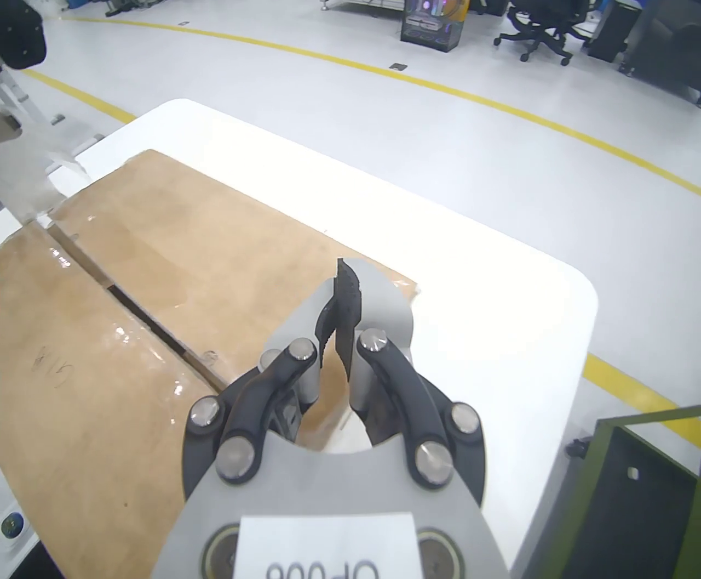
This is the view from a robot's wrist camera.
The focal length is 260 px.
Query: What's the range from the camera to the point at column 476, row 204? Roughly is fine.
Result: 4 ft
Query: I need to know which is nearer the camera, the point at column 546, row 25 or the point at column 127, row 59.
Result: the point at column 546, row 25
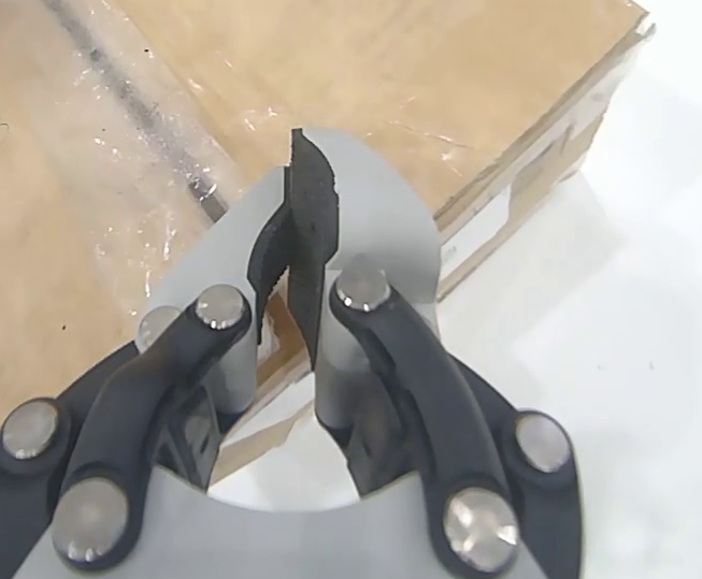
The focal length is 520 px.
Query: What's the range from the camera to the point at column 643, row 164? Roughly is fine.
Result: 1 ft
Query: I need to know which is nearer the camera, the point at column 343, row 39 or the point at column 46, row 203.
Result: the point at column 343, row 39
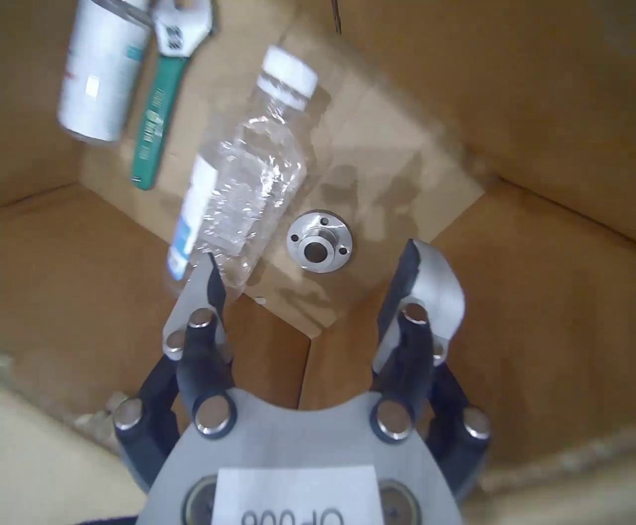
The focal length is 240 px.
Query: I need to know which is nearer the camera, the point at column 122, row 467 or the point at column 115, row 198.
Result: the point at column 122, row 467
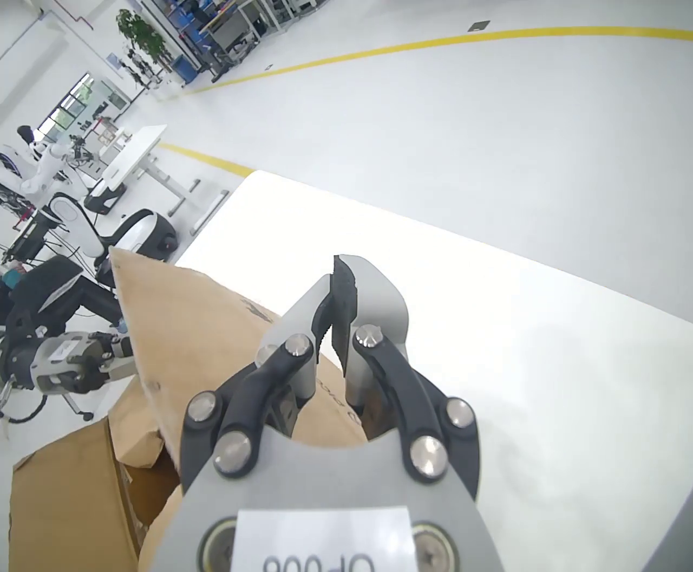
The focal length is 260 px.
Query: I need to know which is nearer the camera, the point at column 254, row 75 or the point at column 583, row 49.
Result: the point at column 583, row 49
